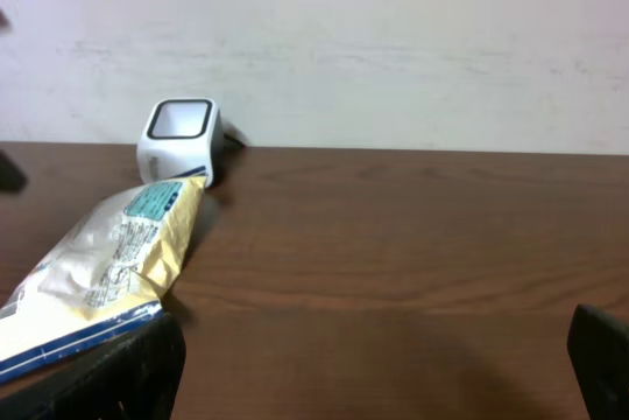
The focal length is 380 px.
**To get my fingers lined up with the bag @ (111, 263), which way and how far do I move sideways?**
8.3 in left

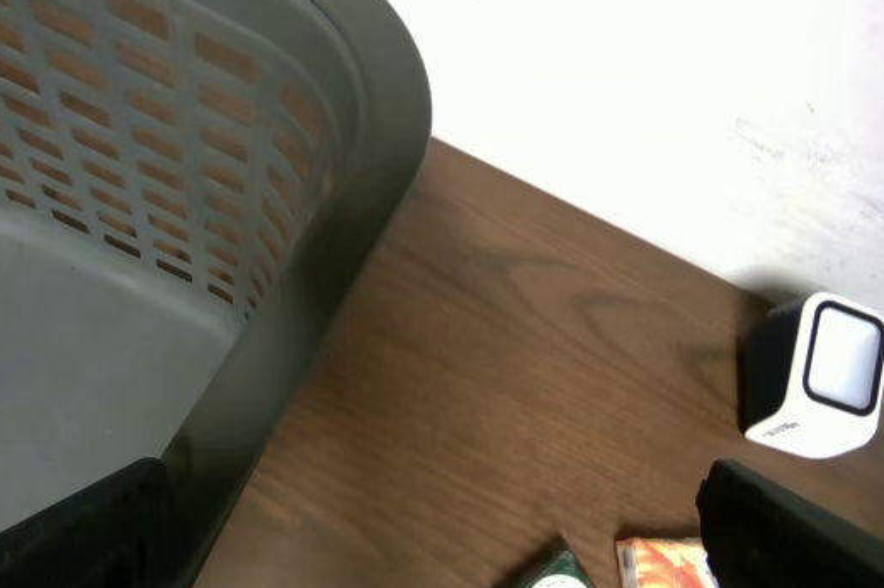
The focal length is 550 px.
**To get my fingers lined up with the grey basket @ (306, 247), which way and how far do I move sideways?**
1.2 in left

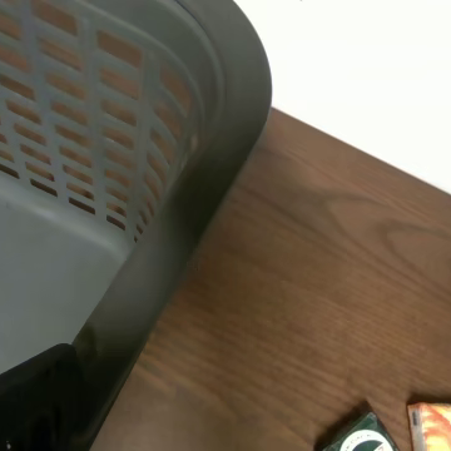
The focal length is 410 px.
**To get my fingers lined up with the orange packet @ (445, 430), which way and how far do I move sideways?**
6.5 in right

